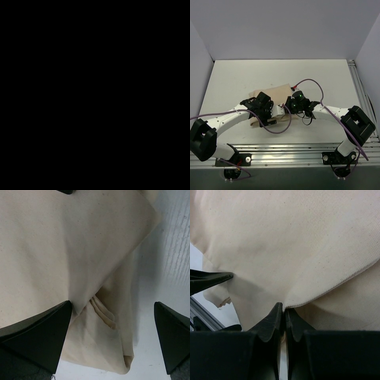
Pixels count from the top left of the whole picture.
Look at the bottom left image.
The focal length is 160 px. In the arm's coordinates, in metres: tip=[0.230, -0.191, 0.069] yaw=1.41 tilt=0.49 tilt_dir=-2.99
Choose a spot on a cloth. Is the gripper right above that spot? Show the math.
Cloth: at (71, 249)
Where the gripper would land: (113, 303)
Gap right in the image ≈ -0.037 m
Gap up in the image ≈ 0.050 m
Image right, in the arm's axes = (cos(yaw), sin(yaw)) = (cos(1.41), sin(1.41)) = (0.160, 0.987)
Image up, in the arm's axes = (-sin(yaw), cos(yaw)) = (-0.987, 0.160)
Move = gap right * image right + gap up * image up = -0.037 * (0.160, 0.987) + 0.050 * (-0.987, 0.160) = (-0.055, -0.029) m
Target = tip + move = (0.230, -0.191) + (-0.055, -0.029) = (0.175, -0.220) m
Length of the move = sqrt((-0.055)^2 + (-0.029)^2) = 0.062 m
Lined up (within 0.02 m)? 0.062 >= 0.02, so no
